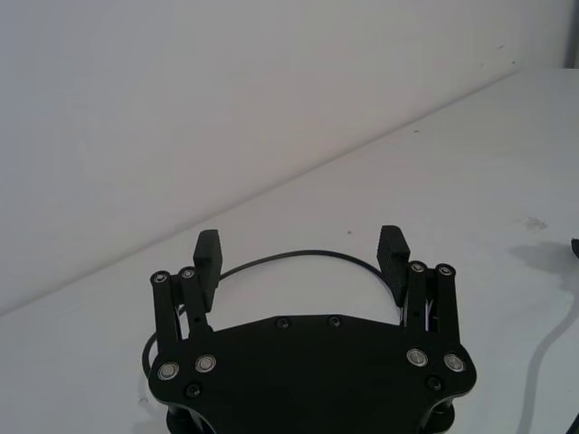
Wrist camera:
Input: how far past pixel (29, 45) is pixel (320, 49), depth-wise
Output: roughly 150 millimeters
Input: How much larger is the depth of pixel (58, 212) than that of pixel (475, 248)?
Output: roughly 90 millimeters
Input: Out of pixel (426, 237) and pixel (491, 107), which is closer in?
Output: pixel (426, 237)
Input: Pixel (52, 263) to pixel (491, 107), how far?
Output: roughly 704 millimeters
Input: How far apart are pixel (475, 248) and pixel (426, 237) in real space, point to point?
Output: roughly 47 millimeters
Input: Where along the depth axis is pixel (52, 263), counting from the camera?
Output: roughly 450 millimeters
